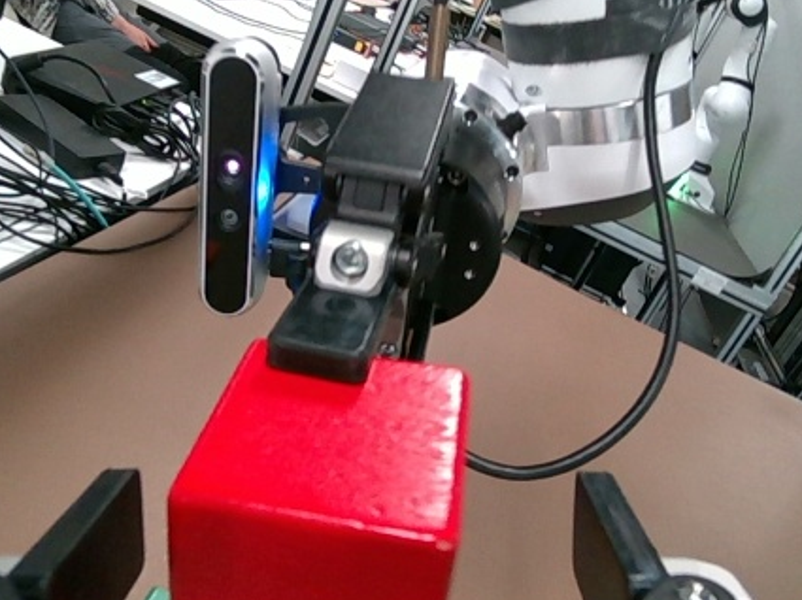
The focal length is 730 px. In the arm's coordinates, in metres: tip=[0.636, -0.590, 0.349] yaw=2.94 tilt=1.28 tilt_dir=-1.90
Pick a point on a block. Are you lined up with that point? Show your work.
Block: pixel (317, 514)
Going straight down, the gripper lands at: (361, 486)
Gap right in the picture ≈ -0.012 m
Gap up in the picture ≈ -0.023 m
Picture right, in the arm's axes = (cos(yaw), sin(yaw)) = (cos(2.94), sin(2.94)) = (-0.980, 0.200)
Picture up, in the arm's axes = (-sin(yaw), cos(yaw)) = (-0.200, -0.980)
Move = gap right × picture right + gap up × picture up = -0.012 × (-0.980, 0.200) + (-0.023) × (-0.200, -0.980) = (0.016, 0.020) m
Target = tip + move = (0.636, -0.590) + (0.016, 0.020) = (0.652, -0.570) m
Length of the move = √(0.016² + 0.020²) = 0.026 m
Lined up (within 0.02 m)? 0.026 ≥ 0.02, so no
